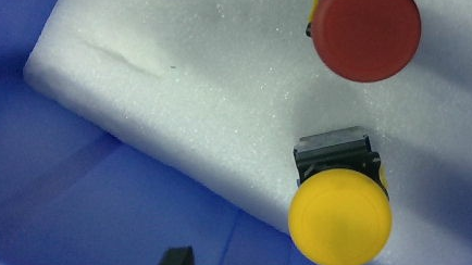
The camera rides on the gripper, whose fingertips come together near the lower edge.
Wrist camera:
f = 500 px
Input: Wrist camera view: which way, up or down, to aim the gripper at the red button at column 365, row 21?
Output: In my own camera frame, to point at the red button at column 365, row 21 I have to go up.
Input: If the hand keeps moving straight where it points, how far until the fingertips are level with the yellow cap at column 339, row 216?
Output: To be level with the yellow cap at column 339, row 216, the gripper must still advance 2.6 cm.
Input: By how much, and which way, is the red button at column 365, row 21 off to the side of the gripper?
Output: The lateral offset of the red button at column 365, row 21 from the gripper fingertips is 0.8 cm right.
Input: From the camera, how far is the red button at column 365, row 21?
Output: Measured from the camera, the red button at column 365, row 21 is 17.3 cm away.
